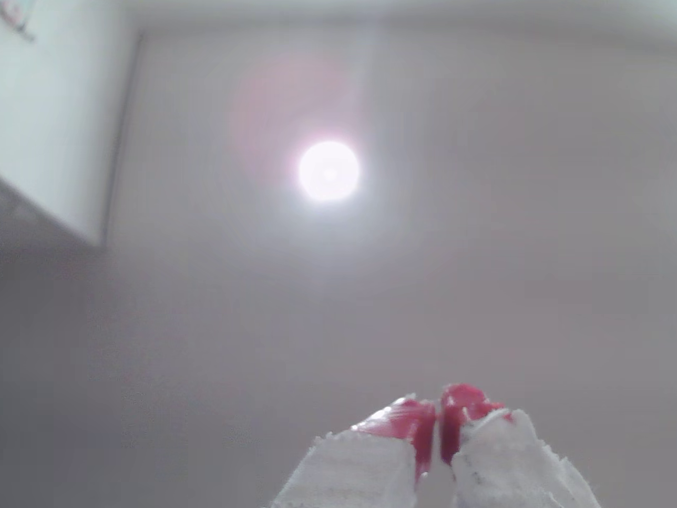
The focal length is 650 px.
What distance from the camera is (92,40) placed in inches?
59.52

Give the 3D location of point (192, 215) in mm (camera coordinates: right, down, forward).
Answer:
(-387, -102, 1673)

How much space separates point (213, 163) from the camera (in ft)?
5.604

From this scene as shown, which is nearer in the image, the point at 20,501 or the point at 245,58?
the point at 20,501

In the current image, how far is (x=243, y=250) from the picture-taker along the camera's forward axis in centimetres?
162.9

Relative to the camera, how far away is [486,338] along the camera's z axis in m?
1.500

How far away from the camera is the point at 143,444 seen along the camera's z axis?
151.8 cm

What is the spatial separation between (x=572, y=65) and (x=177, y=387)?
138.2 centimetres

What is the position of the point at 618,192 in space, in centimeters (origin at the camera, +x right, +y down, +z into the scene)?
(72.7, -16.8, 156.2)

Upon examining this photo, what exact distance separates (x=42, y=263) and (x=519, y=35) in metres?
1.525

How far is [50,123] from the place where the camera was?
1.374 metres

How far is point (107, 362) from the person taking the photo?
1588 millimetres

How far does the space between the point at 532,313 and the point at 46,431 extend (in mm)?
1328

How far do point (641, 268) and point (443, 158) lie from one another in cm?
58.7

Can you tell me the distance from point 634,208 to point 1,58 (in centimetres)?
158.1

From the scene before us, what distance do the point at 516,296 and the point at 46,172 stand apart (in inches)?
46.25

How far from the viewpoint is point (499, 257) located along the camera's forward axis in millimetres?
1551

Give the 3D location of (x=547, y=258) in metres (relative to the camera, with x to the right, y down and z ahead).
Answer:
(0.514, 0.009, 1.537)

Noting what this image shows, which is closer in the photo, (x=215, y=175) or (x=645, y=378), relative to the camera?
(x=645, y=378)

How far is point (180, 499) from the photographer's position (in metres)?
1.468
